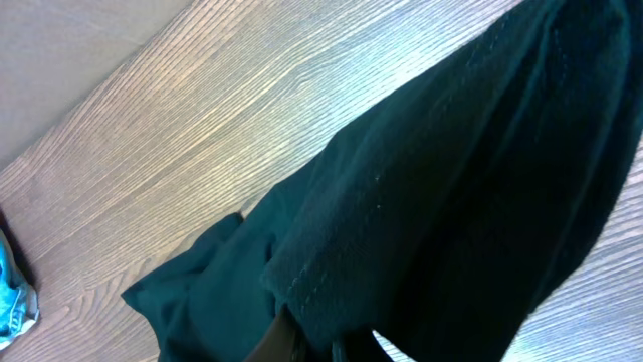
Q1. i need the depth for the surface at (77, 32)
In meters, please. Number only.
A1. 0.375

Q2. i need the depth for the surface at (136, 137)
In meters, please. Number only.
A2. 0.444

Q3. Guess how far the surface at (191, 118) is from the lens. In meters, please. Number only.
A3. 0.412

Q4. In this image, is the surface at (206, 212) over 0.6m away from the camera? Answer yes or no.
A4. no

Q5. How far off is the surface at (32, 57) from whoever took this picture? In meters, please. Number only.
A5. 0.378

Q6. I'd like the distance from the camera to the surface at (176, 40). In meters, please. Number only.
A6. 0.417

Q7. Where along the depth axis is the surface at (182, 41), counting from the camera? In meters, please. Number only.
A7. 0.414

